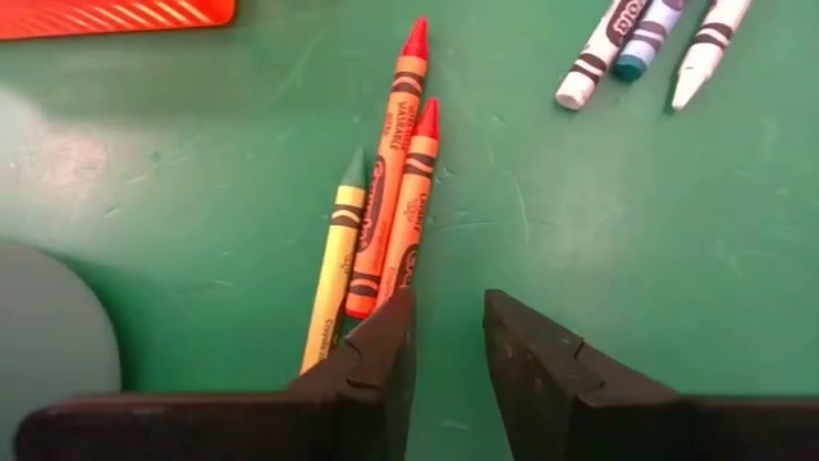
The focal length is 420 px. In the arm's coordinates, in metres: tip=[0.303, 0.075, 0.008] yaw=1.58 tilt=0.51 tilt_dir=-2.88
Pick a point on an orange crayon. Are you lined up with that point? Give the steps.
Orange crayon: pixel (411, 69)
Going straight down, the gripper lands at: (453, 305)
Offset right in the image: about -0.010 m
Offset up in the image: about 0.069 m
Image right, in the arm's axes = (cos(yaw), sin(yaw)) = (cos(1.58), sin(1.58)) = (-0.009, 1.000)
Image up, in the arm's axes = (-sin(yaw), cos(yaw)) = (-1.000, -0.009)
Move = offset right * image right + offset up * image up = -0.010 * (-0.009, 1.000) + 0.069 * (-1.000, -0.009) = (-0.069, -0.011) m
New position = tip + move = (0.303, 0.075) + (-0.069, -0.011) = (0.234, 0.064) m
Distance to move = sqrt((-0.069)^2 + (-0.011)^2) = 0.070 m
Lined up (within 0.02 m)? 0.070 >= 0.02, so no
